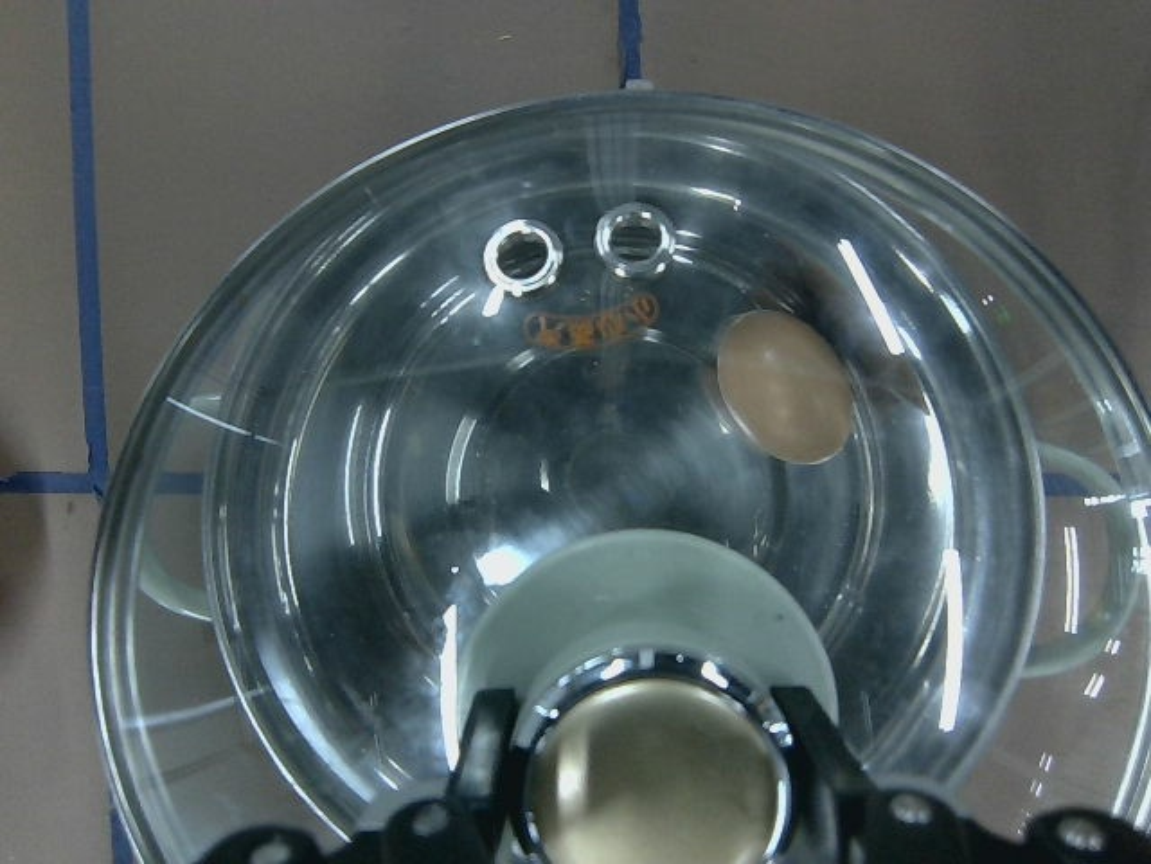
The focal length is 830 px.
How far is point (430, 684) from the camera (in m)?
0.272
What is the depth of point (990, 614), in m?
0.234
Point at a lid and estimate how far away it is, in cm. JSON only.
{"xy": [565, 323], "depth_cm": 26.9}
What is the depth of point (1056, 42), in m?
0.348
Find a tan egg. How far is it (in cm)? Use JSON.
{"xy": [785, 387], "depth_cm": 26.6}
